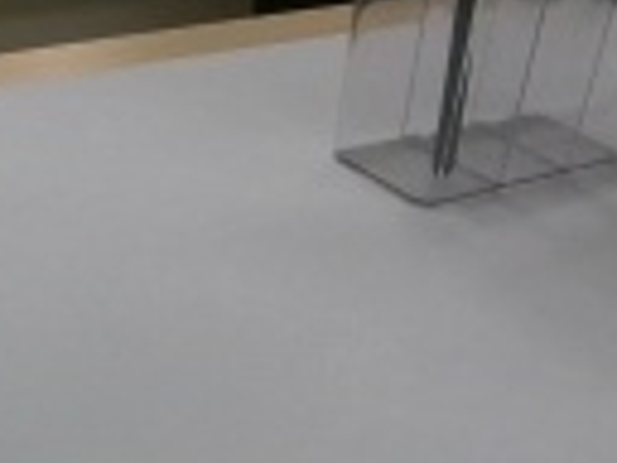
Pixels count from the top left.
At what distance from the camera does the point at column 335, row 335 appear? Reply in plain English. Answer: The depth is 12.9 inches.
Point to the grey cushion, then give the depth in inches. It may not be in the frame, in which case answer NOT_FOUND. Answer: NOT_FOUND
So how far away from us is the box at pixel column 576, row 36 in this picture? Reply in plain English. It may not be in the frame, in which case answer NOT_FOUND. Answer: That's 16.9 inches.
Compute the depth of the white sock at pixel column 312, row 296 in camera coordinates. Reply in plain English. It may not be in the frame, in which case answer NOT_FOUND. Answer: NOT_FOUND
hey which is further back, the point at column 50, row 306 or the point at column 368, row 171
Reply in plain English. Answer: The more distant is the point at column 368, row 171.
